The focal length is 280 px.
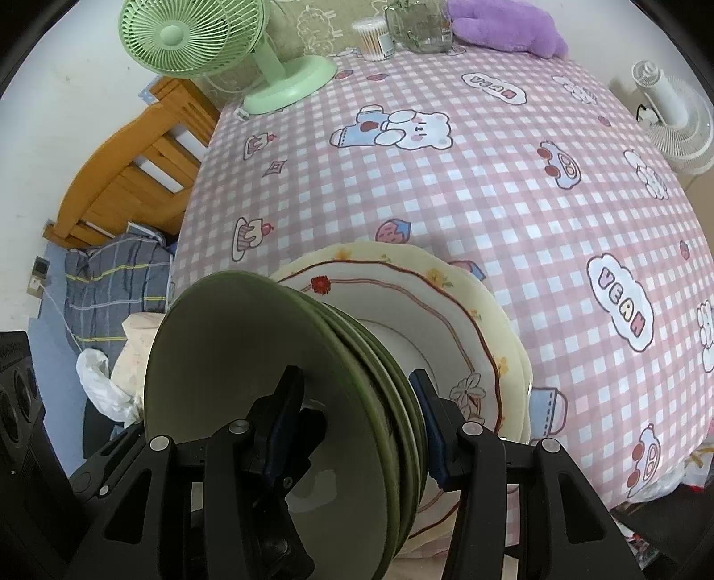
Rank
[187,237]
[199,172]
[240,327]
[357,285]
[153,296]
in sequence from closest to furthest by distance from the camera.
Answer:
[240,327] < [357,285] < [187,237] < [199,172] < [153,296]

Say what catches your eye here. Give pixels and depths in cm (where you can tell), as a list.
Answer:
- glass jar (424,26)
- cotton swab tub (372,38)
- green fan (267,75)
- pink checked table (491,178): 20.6 cm
- purple plush (512,26)
- cream floral plates (446,330): 14.2 cm

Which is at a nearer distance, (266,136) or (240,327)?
(240,327)

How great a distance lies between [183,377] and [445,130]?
305 millimetres

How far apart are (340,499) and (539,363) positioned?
15.7 cm

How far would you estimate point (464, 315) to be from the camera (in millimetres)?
138

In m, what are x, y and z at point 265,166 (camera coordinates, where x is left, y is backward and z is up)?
(0.106, -0.285, 0.166)

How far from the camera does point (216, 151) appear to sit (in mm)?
334

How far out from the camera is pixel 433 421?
3.25 inches

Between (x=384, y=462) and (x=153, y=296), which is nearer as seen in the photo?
(x=384, y=462)

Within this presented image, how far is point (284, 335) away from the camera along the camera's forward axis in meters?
0.109

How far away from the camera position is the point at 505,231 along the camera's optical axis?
19.1cm

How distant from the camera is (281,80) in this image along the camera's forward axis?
1.051 feet

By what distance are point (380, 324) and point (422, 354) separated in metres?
0.031

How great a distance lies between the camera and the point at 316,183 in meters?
0.255

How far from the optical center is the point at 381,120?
0.847 ft

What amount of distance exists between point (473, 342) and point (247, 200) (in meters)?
0.269

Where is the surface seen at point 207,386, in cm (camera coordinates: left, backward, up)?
(7.2, -11.7, -3.9)
